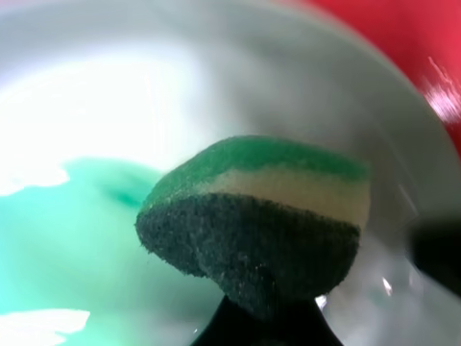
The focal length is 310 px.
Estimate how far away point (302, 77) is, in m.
0.09
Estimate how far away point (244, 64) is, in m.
0.09
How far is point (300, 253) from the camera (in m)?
0.07
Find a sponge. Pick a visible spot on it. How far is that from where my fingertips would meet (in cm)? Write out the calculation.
Where the fingertips would meet: at (267, 284), depth ≈ 9.5 cm
Sponge: at (254, 215), depth ≈ 6.8 cm
Forward = object depth - fingertip depth = 6.8 - 9.5 = -2.7 cm
Right of the fingertips ≈ -0.3 cm
Down from the fingertips ≈ -2.5 cm
Straight-line distance = sqrt(forward^2 + right^2 + down^2) = sqrt((-2.7)^2 + (-0.3)^2 + (-2.5)^2) = 3.7 cm
